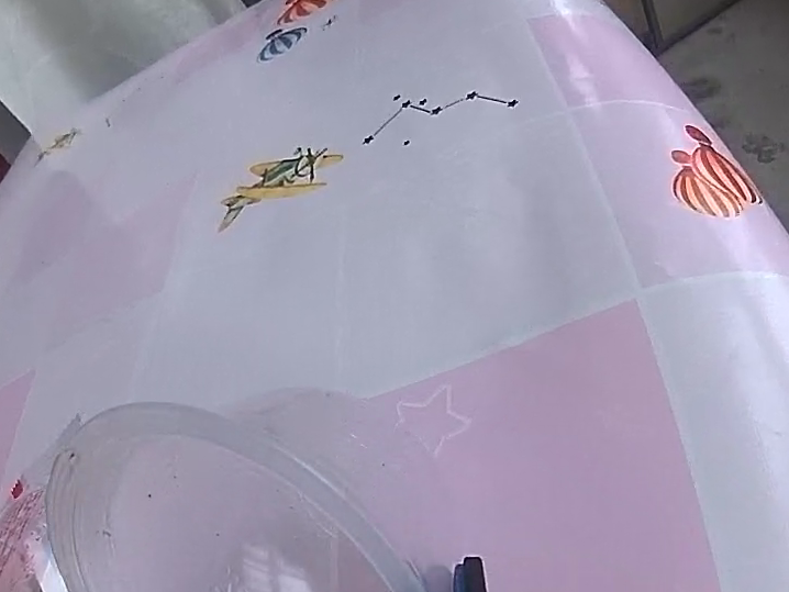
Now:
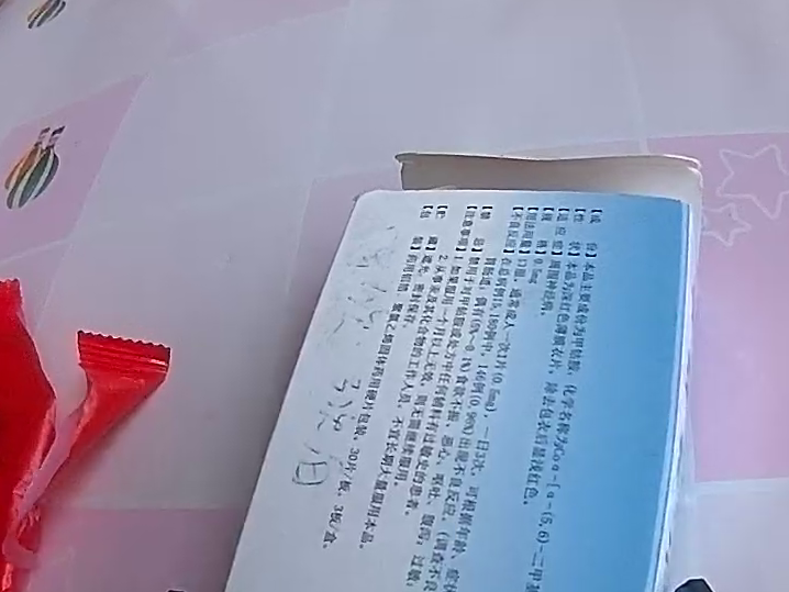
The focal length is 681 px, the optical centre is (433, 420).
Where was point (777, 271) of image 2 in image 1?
[423, 526]
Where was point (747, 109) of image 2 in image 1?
[431, 348]
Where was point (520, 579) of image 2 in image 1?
out of view
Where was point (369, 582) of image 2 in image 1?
out of view
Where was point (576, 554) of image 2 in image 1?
out of view
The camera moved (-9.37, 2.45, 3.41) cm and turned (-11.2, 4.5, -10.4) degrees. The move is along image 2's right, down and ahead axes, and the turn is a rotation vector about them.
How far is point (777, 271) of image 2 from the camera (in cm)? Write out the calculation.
Match in image 1: (423, 526)
Lens distortion: too large to triangulate
Depth by eye ≈ 13.4 cm
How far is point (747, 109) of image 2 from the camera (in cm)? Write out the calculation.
Match in image 1: (431, 348)
Lens distortion: too large to triangulate
Depth by eye ≈ 15.6 cm
